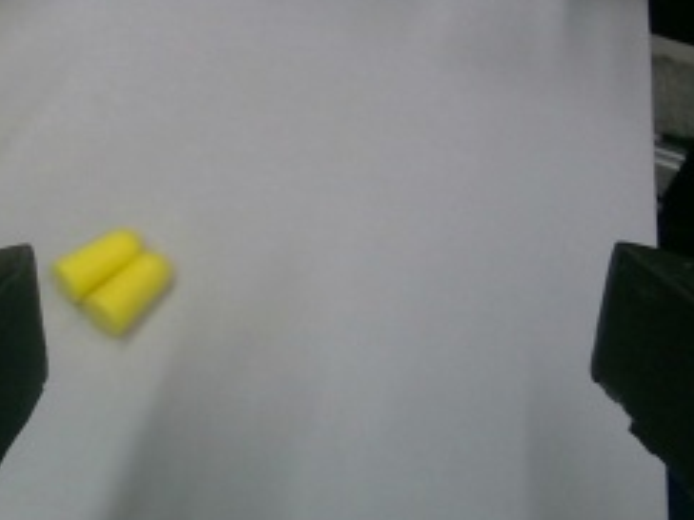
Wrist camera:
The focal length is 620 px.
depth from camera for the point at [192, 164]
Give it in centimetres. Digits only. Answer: 19.3
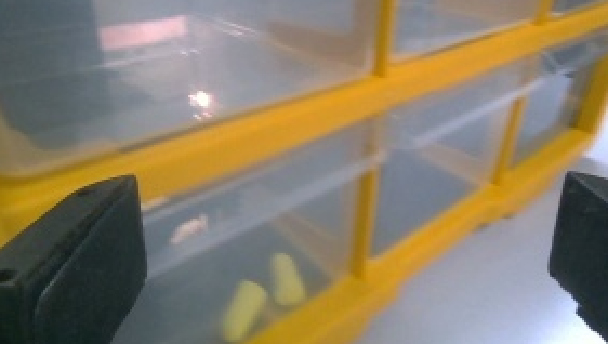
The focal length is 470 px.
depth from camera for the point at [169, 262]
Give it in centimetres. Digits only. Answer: 11.3
